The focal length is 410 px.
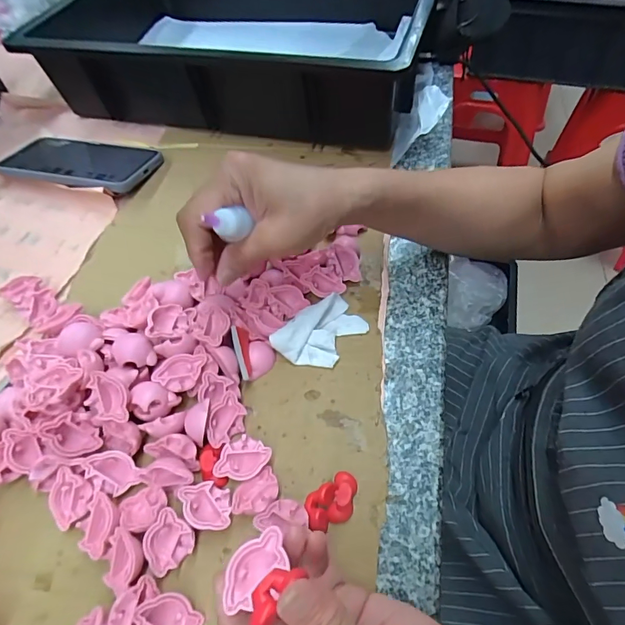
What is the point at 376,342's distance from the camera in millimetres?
339

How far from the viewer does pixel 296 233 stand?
27.4cm

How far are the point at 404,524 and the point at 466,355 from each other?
245 mm

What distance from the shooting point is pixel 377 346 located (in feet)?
1.103

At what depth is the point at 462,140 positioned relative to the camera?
5.305 ft

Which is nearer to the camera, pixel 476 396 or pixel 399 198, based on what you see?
pixel 399 198

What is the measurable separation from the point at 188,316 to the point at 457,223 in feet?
0.762

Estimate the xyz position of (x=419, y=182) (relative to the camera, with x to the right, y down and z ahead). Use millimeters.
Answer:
(84, -100, 319)

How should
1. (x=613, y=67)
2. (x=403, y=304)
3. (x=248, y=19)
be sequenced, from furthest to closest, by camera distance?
(x=613, y=67)
(x=248, y=19)
(x=403, y=304)

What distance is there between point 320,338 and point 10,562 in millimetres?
248

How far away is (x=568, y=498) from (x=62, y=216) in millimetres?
516

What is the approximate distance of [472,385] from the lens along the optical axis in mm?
433

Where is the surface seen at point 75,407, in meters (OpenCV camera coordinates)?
(-0.165, 0.068, 0.308)

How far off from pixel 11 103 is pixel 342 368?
0.558 metres

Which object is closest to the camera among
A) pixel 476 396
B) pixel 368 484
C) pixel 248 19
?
pixel 368 484

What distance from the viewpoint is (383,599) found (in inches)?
8.66

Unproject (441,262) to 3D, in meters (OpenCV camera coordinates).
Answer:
(0.124, -0.047, 0.384)

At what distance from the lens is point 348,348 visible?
1.100 feet

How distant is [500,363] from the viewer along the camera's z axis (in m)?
0.422

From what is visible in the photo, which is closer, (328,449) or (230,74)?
(328,449)

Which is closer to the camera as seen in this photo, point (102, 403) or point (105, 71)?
point (102, 403)

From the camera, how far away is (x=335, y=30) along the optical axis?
642mm

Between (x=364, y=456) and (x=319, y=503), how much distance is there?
1.80 inches
